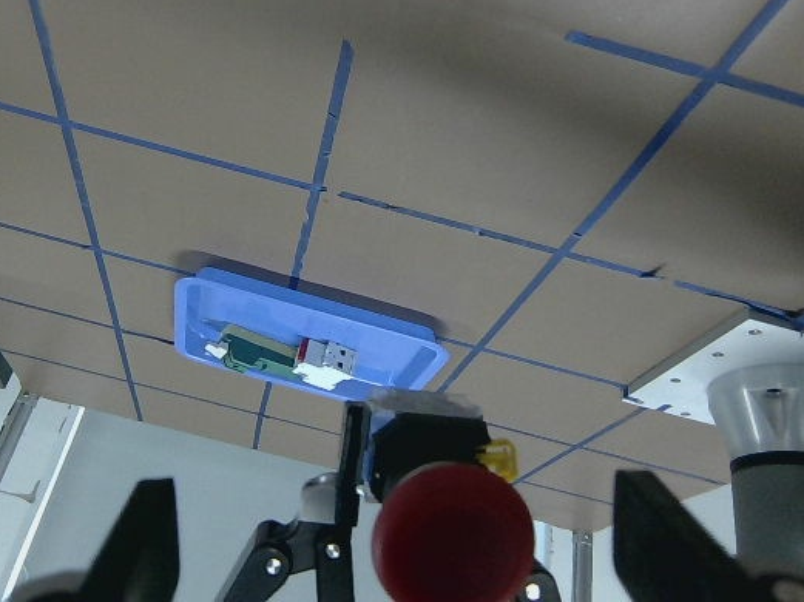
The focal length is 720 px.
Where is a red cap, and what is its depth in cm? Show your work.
Location: (452, 533)
Endpoints: (374, 533), (533, 533)
Span in pixels = 533 − 374 = 159 px
Actual span ≈ 4.1 cm
Distance from the camera = focal length × actual span ÷ span in pixels = 720 × 4.1 ÷ 159 = 18.6 cm
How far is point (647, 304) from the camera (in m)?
0.716
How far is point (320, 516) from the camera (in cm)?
24.1
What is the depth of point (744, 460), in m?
0.739
